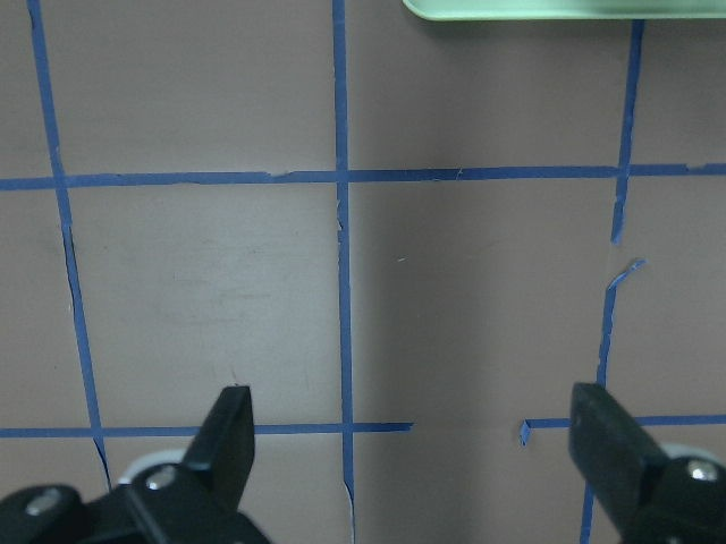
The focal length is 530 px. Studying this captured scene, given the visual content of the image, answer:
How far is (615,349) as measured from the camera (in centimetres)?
48.8

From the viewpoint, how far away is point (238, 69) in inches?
16.71

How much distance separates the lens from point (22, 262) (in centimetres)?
45.9

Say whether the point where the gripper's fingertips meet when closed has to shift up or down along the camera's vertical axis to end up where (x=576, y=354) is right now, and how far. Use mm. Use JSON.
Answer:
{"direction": "down", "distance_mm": 39}

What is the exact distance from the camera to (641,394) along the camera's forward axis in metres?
0.499

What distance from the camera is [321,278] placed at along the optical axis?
18.40 inches

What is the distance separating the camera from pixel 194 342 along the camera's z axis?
18.92 inches

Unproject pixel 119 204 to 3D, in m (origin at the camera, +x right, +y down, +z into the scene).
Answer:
(-0.214, -0.056, 0.449)

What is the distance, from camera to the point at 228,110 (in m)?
0.432

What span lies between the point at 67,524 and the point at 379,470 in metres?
0.455

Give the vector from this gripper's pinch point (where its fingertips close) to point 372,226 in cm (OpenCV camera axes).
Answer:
(-1.1, -7.7, 29.8)

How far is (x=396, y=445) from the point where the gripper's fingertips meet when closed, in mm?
373

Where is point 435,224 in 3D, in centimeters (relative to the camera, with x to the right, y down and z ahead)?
(5.4, -3.9, 45.7)

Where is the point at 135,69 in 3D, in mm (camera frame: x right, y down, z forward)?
(-189, -161, 423)

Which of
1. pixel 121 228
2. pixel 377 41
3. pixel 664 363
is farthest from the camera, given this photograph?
pixel 664 363

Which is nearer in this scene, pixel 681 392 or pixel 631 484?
pixel 631 484

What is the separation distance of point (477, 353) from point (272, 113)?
0.276m

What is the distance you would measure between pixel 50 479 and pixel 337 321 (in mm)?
325

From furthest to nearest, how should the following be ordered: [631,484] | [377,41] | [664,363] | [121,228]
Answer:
[664,363] → [121,228] → [377,41] → [631,484]

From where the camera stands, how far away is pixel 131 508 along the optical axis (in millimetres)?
91

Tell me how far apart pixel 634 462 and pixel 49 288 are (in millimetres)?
492

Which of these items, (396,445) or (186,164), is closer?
(186,164)

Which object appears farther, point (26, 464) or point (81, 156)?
point (26, 464)

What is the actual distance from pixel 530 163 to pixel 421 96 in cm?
10.7

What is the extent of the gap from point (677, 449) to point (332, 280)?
1.224 ft

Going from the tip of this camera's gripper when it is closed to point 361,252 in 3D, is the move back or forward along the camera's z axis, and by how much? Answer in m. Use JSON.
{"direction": "forward", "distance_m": 0.303}

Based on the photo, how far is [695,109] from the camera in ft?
1.432
